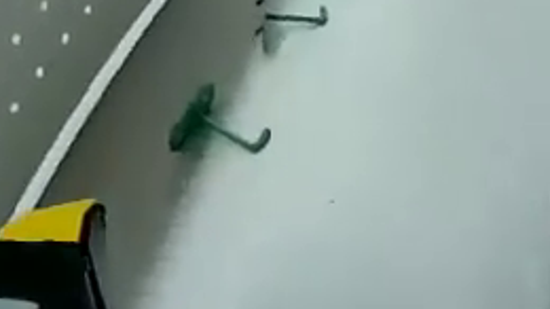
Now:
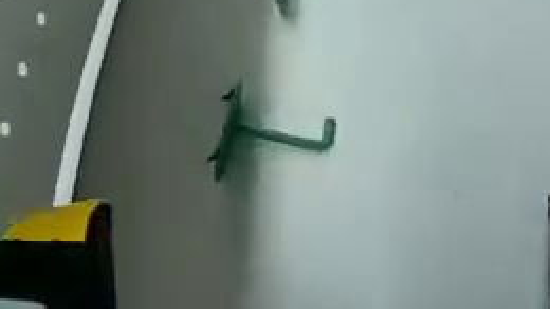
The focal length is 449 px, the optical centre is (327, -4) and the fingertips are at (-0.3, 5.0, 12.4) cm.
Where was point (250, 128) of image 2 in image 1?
[210, 122]
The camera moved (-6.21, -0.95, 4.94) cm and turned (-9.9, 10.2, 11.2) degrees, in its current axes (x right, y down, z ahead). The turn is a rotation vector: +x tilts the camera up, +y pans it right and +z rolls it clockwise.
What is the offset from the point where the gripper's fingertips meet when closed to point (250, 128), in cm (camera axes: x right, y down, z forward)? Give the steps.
In image 1: (210, 122)
Lens distortion: small
Without the rotation = (210, 122) rotated by (9.9, -10.2, -11.2) degrees = (147, 75)
Disparity in x = 147 - 250 = -103 px
Pixels from centre = 147 - 327 = -180 px
Depth = (focal length × move right - pixels from centre × move ahead) / disparity = (449 × (-6.21) - (-180) × 4.94) / (-103) = (-2788.29 - (-889.2)) / (-103) = -1899.09 / (-103) = 18.4 cm
Right of the camera ≈ -3.3 cm
Down from the camera ≈ 5.6 cm
Offset = (right, down, depth) - fingertips = (-3.3, 5.6, 18.4) - (-0.3, 5.0, 12.4) = (-3.0, 0.6, 6.0) cm
If I closed now, would that point be between the fingertips? no
